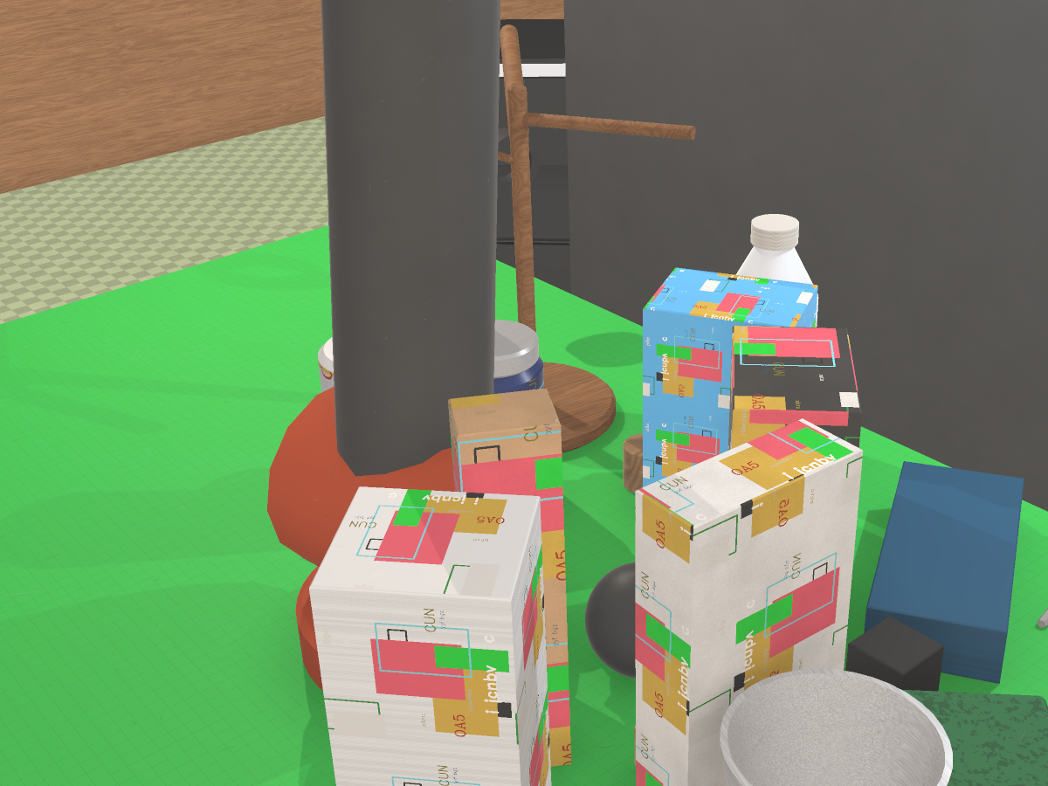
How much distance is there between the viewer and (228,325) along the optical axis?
1.169m

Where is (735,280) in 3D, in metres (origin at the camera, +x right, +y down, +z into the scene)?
(0.127, -0.067, 0.833)

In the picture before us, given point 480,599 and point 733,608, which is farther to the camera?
point 733,608

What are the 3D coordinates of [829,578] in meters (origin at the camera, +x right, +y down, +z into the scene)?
(0.133, 0.081, 0.606)

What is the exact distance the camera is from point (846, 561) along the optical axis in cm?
60.9

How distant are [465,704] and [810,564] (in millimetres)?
166

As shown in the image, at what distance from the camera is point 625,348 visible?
1102 mm

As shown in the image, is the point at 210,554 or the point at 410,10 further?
the point at 210,554

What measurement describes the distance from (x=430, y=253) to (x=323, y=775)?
0.875 ft

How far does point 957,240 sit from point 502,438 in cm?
70.1

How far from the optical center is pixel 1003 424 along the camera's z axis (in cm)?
119.7

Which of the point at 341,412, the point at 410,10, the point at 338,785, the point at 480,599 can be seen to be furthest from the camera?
the point at 341,412

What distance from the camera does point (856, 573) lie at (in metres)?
0.825

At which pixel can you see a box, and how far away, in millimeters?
(951, 563), 771 millimeters

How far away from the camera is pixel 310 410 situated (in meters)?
0.739

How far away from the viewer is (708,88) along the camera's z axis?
1344mm

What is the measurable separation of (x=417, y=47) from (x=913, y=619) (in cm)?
39.2

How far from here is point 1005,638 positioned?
2.359 feet
